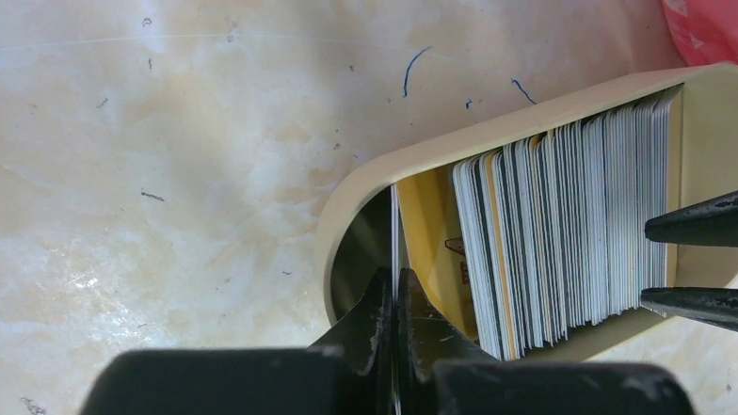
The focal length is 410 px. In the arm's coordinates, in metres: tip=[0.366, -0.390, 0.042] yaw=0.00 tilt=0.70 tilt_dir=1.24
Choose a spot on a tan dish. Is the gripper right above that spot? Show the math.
Tan dish: at (726, 135)
Spot straight below the gripper: (380, 258)
Offset right in the image: about 0.133 m
Offset up in the image: about 0.052 m
Image right, in the arm's axes = (cos(yaw), sin(yaw)) = (cos(0.00), sin(0.00)) = (1.000, 0.000)
Image up, in the arm's axes = (-sin(yaw), cos(yaw)) = (0.000, 1.000)
Move = offset right * image right + offset up * image up = 0.133 * (1.000, 0.000) + 0.052 * (0.000, 1.000) = (0.133, 0.052) m
Target = tip + move = (0.366, -0.390) + (0.133, 0.052) = (0.499, -0.338) m
Length of the move = sqrt(0.133^2 + 0.052^2) = 0.143 m
Lined up (within 0.02 m)? 0.143 >= 0.02, so no
